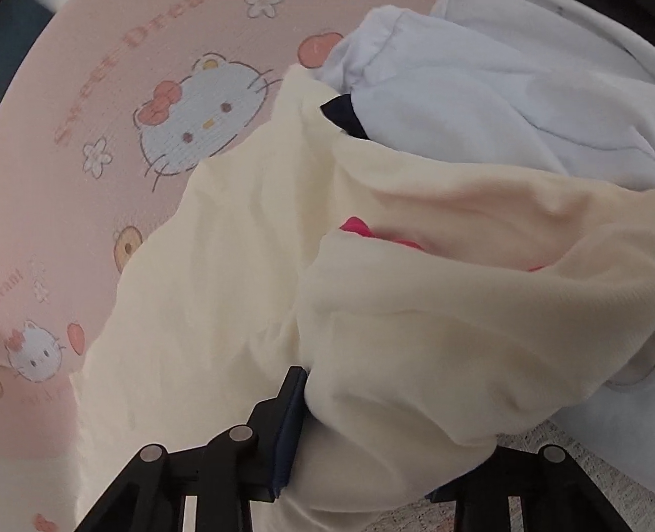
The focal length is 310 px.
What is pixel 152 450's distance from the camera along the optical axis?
62 millimetres

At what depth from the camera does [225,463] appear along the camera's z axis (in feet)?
0.194

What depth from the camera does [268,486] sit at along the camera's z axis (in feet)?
0.183

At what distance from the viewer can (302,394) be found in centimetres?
8.8

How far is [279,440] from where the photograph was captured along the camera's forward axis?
0.069 meters

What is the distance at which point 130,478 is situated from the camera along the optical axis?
0.166ft

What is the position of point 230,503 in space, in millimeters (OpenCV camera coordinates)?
(-21, 48, 47)

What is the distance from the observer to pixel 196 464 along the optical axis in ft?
0.200

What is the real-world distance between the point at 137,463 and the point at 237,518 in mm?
35

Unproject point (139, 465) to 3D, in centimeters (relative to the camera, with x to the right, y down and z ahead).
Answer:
(-5.0, 4.9, 5.6)

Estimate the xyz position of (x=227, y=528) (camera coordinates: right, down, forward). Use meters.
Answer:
(-0.021, 0.049, 0.040)

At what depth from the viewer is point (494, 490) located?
0.046m

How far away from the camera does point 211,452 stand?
6.3cm
